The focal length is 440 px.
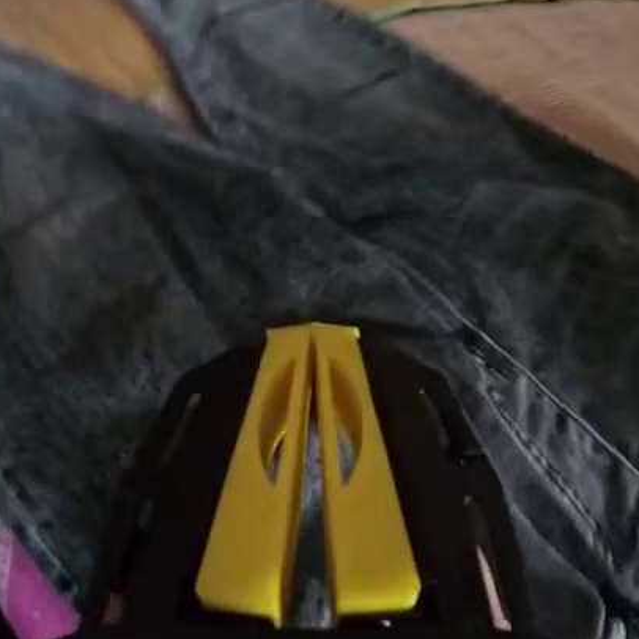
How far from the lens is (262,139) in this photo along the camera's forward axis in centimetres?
36.5

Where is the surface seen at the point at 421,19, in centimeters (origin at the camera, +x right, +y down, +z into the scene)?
(14.9, -44.1, 56.7)

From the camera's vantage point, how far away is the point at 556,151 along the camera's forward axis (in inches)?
14.61

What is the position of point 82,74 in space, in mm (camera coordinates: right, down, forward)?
(-260, -270, 412)

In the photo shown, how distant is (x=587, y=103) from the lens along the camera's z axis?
0.512 m

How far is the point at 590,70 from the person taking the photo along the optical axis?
22.89 inches

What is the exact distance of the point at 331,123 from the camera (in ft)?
1.232

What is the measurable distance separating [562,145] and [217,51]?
366 mm

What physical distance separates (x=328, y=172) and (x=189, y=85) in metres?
0.185

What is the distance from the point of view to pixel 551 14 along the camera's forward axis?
700 millimetres

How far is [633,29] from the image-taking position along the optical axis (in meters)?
0.798

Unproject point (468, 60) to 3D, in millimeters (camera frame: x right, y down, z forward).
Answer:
(195, -340, 516)

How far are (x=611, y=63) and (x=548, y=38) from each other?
0.426 ft

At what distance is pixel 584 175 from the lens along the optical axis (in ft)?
1.178

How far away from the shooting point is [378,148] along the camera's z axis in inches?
14.30
